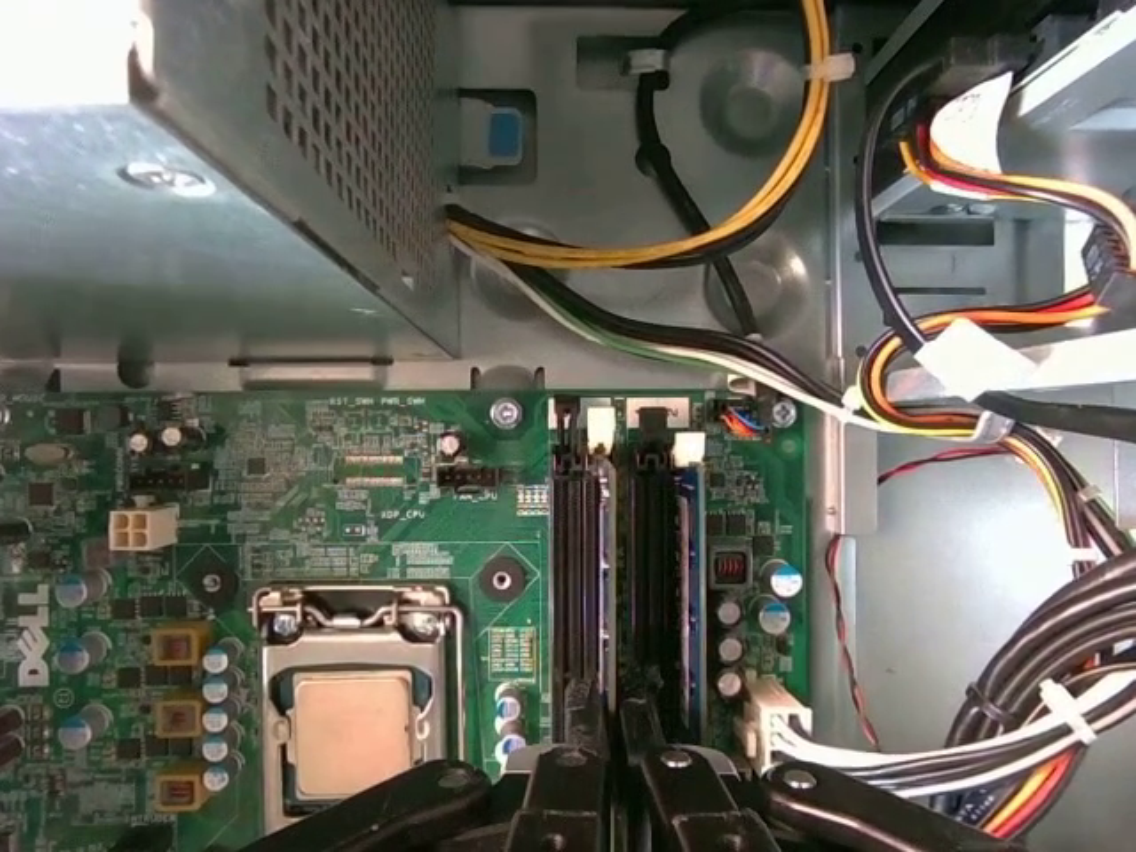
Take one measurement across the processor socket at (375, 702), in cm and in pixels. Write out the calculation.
Physical size ≈ 4.6 cm
Edge pixels: (263, 709), (447, 699)
Size in pixels = √((447 - 263)² + (709 - 699)²) = 184 px
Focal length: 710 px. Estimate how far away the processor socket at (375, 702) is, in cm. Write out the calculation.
Distance from the camera = focal length · physical size / size in pixels = 710 · 4.6 / 184 = 17.7 cm
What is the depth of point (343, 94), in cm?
8.4
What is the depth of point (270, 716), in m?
0.176
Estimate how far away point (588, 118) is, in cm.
19.4
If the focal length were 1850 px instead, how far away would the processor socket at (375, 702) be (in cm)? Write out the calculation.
Distance from the camera = focal length · physical size / size in pixels = 1850 · 4.6 / 184 = 46.2 cm
